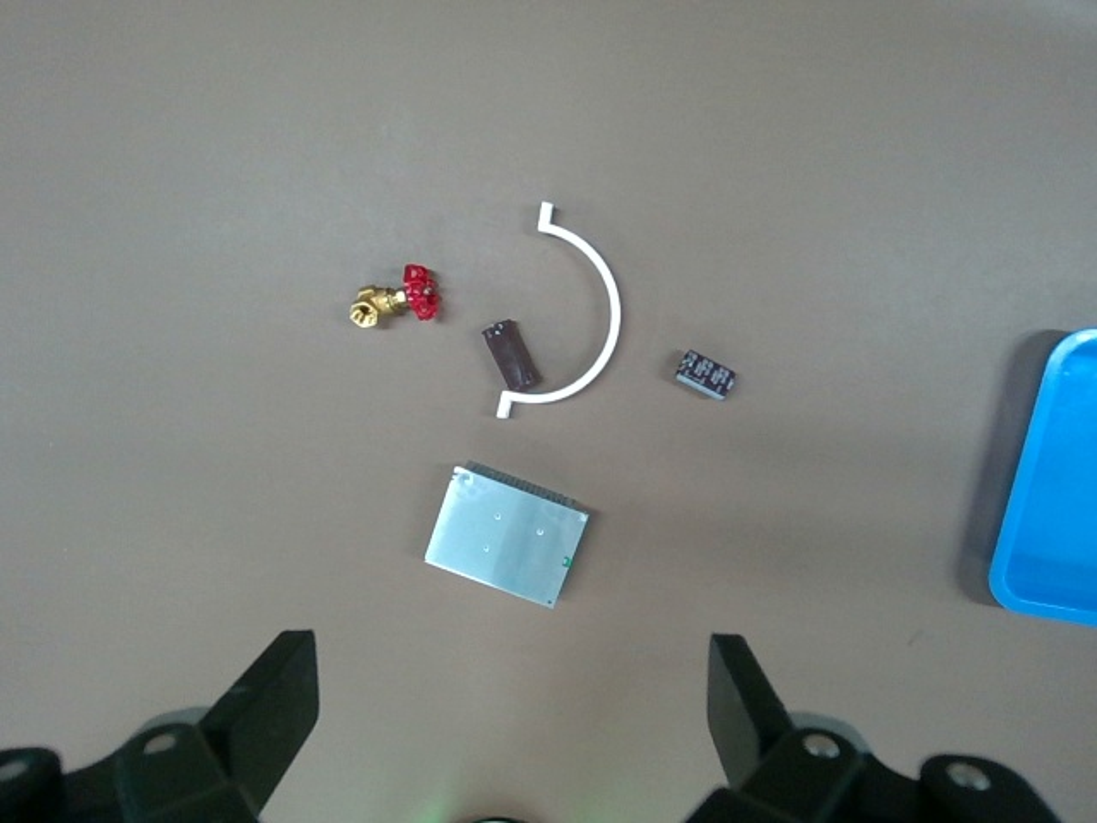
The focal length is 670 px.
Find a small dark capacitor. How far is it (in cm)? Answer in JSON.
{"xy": [511, 355], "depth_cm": 60.9}
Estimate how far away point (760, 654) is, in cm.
65.8
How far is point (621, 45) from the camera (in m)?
0.584
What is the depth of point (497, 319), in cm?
62.6
